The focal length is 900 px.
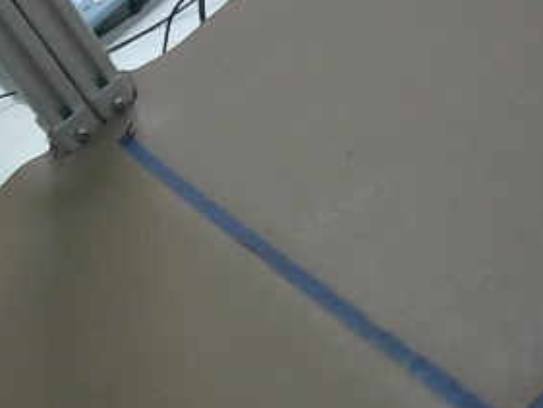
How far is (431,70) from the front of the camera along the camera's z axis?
0.605 meters

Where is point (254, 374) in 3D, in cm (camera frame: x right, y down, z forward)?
(-0.8, 8.1, 42.7)

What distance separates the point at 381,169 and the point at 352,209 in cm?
4.0

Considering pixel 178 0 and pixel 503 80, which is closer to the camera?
pixel 503 80

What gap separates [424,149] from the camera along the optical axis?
1.802 ft

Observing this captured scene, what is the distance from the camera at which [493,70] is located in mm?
584

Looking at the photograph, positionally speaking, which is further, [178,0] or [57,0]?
[178,0]

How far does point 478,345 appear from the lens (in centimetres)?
41.5

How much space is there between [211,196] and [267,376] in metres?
0.163

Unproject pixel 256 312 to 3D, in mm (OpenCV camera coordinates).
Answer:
(-8, 56, 462)

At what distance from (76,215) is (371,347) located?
0.768 feet

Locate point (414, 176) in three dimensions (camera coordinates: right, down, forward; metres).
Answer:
(0.084, -0.016, 0.531)

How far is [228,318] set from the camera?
1.516ft

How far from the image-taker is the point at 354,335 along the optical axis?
1.427 ft

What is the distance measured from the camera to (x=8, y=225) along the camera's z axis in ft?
1.898

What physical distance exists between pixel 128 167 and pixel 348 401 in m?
0.268

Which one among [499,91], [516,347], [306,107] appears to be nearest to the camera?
[516,347]

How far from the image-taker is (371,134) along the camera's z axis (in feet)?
1.886

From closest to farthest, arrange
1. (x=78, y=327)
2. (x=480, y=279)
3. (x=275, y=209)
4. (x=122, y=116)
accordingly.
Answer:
(x=480, y=279)
(x=78, y=327)
(x=275, y=209)
(x=122, y=116)

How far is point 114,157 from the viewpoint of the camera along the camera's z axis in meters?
0.622

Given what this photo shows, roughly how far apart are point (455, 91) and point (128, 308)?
10.00 inches

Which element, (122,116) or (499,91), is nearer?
(499,91)

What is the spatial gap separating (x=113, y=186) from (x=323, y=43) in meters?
0.191
